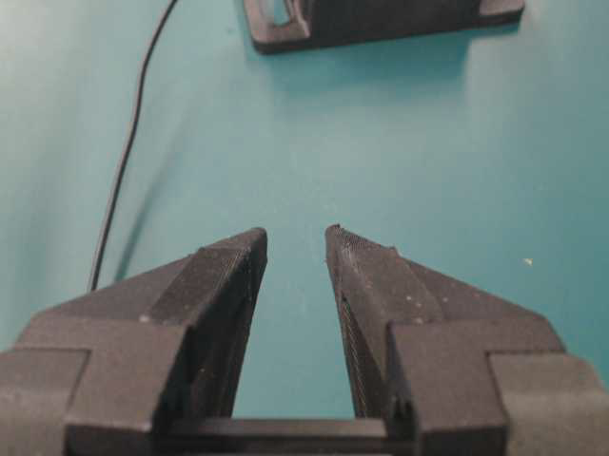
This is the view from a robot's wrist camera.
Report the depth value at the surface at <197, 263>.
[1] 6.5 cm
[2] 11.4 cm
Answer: 2
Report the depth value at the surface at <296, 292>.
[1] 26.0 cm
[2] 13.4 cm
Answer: 1
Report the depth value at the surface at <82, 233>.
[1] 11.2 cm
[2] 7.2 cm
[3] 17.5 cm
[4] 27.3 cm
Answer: 4
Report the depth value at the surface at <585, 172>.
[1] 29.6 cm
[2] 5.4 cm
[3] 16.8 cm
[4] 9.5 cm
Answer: 1
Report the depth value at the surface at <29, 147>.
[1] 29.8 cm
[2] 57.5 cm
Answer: 1
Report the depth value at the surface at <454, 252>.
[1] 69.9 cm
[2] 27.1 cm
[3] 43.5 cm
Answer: 2
